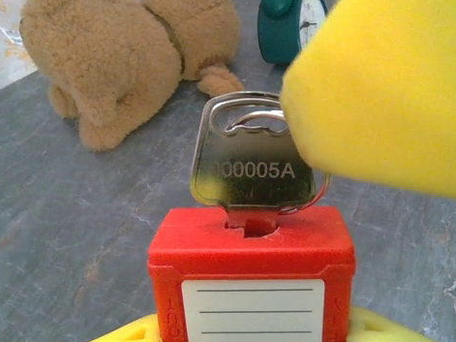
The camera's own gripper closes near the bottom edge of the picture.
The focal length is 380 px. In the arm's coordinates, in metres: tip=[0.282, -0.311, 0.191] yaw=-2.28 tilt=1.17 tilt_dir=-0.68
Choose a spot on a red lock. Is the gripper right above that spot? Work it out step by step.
Red lock: pixel (253, 309)
Where the gripper would land: (258, 332)
Gap right in the image: about 0.000 m
Gap up in the image: about -0.005 m (measured parallel to the ground, though from here the point appears above the landing spot)
Image right, in the arm's axes = (cos(yaw), sin(yaw)) = (cos(-2.28), sin(-2.28)) = (-0.651, -0.759)
Image up, in the arm's axes = (-sin(yaw), cos(yaw)) = (0.759, -0.651)
Move = gap right * image right + gap up * image up = 0.000 * (-0.651, -0.759) + (-0.005) * (0.759, -0.651) = (-0.004, 0.003) m
New position = tip + move = (0.282, -0.311) + (-0.004, 0.003) = (0.278, -0.308) m
Distance to move = sqrt((-0.004)^2 + 0.003^2) = 0.005 m
Lined up (within 0.02 m)? 0.005 < 0.02, so yes
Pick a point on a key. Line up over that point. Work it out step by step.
Key: pixel (251, 171)
Where the gripper would land: (258, 332)
Gap right in the image: about 0.002 m
Gap up in the image: about 0.015 m
Image right, in the arm's axes = (cos(yaw), sin(yaw)) = (cos(-2.28), sin(-2.28)) = (-0.651, -0.759)
Image up, in the arm's axes = (-sin(yaw), cos(yaw)) = (0.759, -0.651)
Move = gap right * image right + gap up * image up = 0.002 * (-0.651, -0.759) + 0.015 * (0.759, -0.651) = (0.010, -0.011) m
New position = tip + move = (0.282, -0.311) + (0.010, -0.011) = (0.292, -0.322) m
Distance to move = sqrt(0.010^2 + (-0.011)^2) = 0.015 m
Lined up before the move (within 0.02 m)? 0.015 < 0.02, so yes
